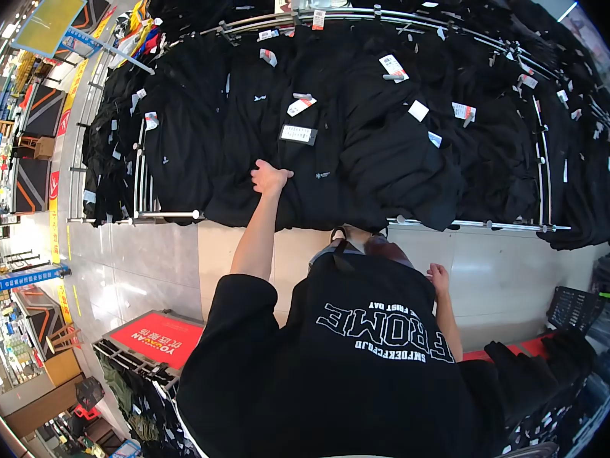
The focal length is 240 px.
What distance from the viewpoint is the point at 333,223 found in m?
0.627

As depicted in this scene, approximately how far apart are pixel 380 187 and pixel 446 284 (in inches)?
13.37

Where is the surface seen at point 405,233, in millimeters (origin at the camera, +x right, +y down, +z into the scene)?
(599, 25, 1311)

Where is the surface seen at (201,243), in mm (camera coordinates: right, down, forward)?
(-727, 102, 1535)

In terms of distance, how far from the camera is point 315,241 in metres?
1.412

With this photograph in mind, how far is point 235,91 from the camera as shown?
678 millimetres

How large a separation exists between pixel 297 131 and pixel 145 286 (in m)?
1.817

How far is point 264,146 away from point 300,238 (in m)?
0.800

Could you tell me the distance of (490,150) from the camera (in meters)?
0.490

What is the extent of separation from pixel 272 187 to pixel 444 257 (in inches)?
49.75

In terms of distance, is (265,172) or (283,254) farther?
(283,254)

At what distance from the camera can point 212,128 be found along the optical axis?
2.259ft

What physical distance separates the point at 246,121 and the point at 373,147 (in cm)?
40.7

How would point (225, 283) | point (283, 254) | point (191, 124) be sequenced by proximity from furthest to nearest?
point (283, 254)
point (191, 124)
point (225, 283)

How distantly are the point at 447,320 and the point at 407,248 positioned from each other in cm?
94.2

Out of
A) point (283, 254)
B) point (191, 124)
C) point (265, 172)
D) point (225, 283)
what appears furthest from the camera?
point (283, 254)

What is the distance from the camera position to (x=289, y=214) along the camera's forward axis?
0.619m

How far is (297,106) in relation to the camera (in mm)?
621

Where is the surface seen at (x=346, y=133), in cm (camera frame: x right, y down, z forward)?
(11.5, -26.1, 60.3)

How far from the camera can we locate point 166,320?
138.7 cm

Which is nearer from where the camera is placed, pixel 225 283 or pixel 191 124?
pixel 225 283

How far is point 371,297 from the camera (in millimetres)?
359
